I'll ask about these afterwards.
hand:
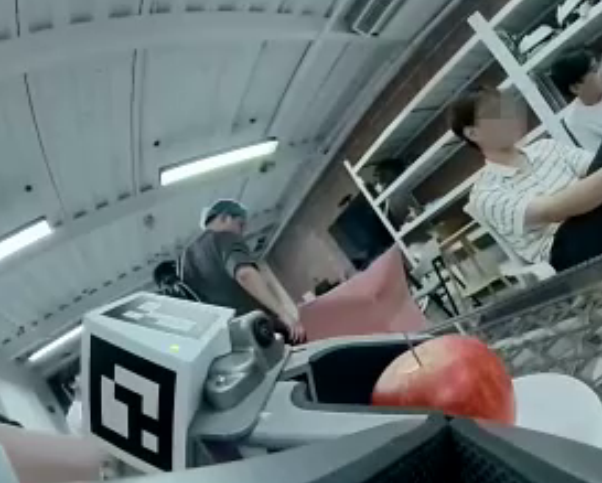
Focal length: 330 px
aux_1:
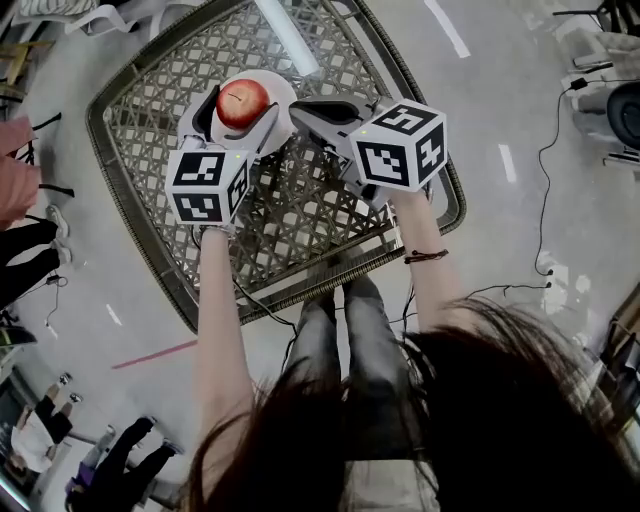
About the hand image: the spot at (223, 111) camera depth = 3.2 metres
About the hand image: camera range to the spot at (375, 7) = 2.4 metres
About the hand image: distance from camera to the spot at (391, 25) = 2.6 metres
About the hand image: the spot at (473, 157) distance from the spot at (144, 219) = 3.7 metres
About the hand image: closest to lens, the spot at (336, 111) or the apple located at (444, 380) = the apple located at (444, 380)
